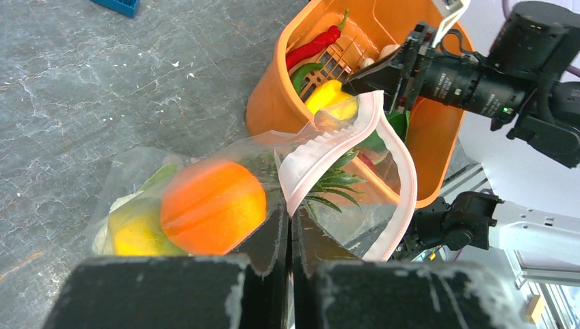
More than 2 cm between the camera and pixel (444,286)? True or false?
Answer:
True.
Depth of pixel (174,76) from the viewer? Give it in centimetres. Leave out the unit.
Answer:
41.4
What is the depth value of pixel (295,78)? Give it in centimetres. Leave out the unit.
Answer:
46.8
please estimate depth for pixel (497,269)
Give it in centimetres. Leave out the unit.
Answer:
68.2
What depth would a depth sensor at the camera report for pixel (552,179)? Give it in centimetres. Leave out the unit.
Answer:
64.3
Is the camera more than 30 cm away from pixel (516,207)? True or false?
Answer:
True.
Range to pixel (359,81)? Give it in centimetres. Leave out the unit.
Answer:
39.5
